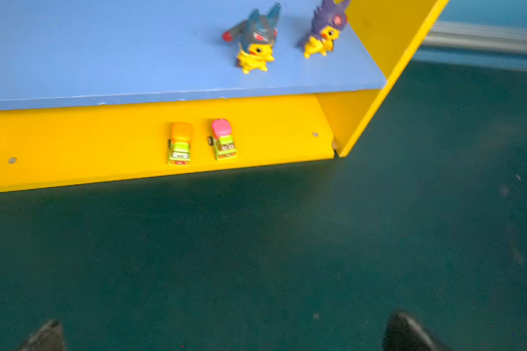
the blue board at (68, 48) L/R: left
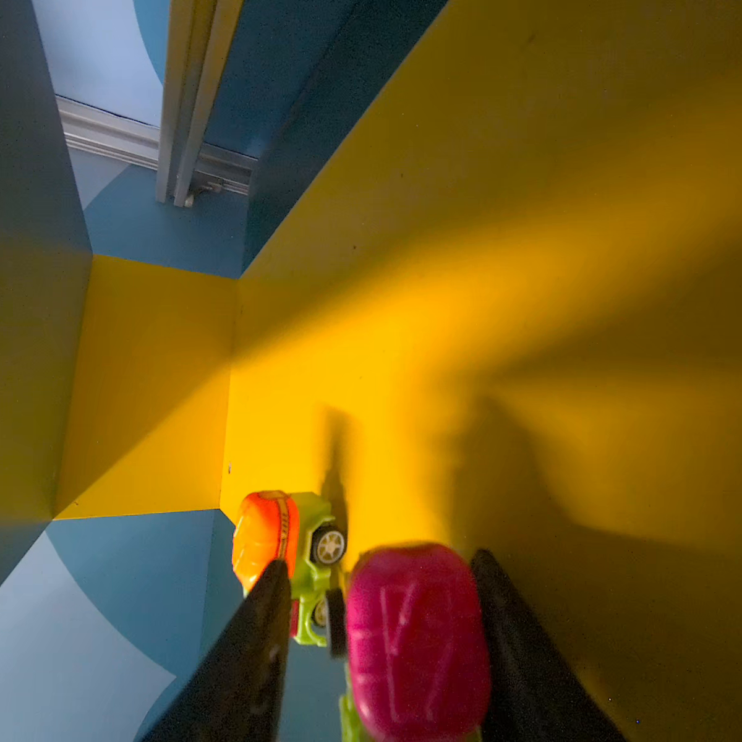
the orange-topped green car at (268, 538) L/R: left
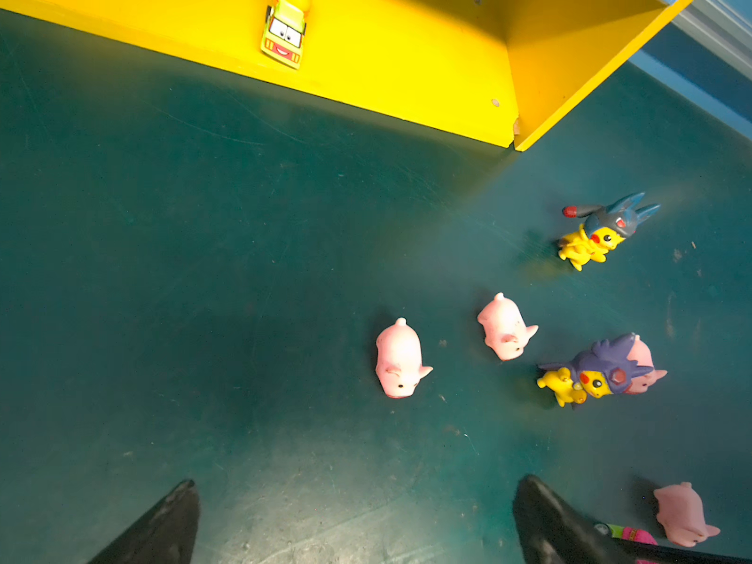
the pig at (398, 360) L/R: right
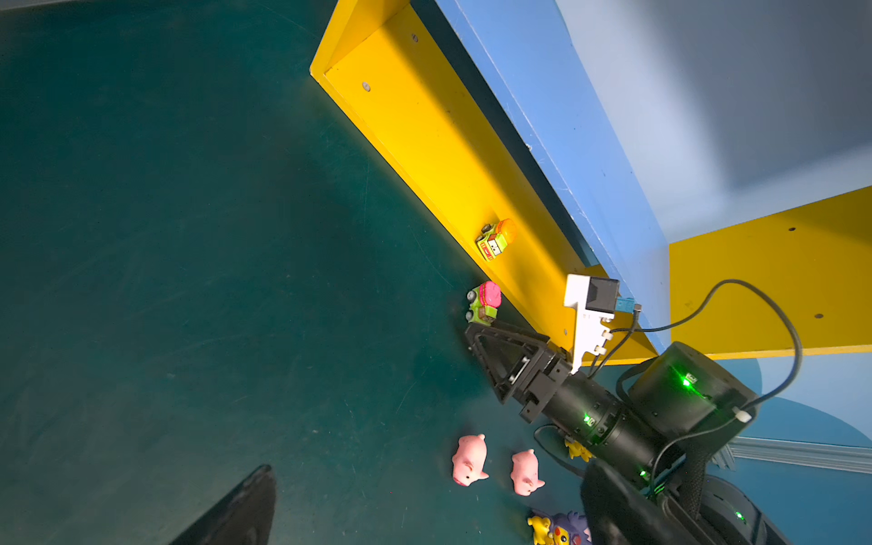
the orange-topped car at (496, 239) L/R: right
